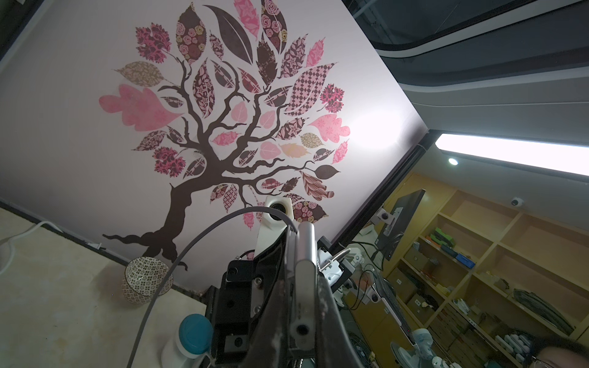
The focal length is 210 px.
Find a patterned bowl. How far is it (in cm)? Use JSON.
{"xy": [146, 270], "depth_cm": 53.1}
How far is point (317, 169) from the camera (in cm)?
72.4
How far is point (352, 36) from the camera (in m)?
0.63
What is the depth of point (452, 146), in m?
0.67
